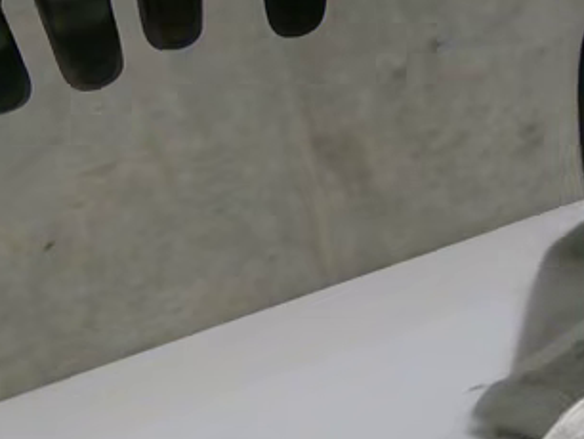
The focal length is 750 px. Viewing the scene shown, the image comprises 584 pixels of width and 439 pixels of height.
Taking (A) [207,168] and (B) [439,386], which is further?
(A) [207,168]

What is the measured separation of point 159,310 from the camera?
1.931 feet

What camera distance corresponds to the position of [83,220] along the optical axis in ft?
1.863

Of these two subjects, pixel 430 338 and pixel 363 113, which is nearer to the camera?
pixel 430 338

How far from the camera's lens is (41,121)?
1.822 ft

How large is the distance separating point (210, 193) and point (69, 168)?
4.19 inches

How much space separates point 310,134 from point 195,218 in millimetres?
115

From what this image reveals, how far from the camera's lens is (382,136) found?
634 mm

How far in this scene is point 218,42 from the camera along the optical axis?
58.9cm

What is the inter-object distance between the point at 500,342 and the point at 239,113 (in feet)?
0.904

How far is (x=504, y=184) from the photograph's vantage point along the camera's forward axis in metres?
0.673

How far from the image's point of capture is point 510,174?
0.673 m

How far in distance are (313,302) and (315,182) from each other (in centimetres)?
9.9

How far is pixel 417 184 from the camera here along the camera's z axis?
64.7cm

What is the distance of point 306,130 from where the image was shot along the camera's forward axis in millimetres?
615

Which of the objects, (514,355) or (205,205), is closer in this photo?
(514,355)

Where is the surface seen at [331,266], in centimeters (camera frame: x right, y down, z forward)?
(3.3, 4.0, 62.9)

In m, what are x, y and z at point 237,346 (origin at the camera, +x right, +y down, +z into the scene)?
(-0.040, 0.094, 0.547)

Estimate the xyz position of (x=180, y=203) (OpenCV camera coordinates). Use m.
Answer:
(-0.086, -0.012, 0.589)

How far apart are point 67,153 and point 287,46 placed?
0.187m

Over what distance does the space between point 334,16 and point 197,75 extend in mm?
121
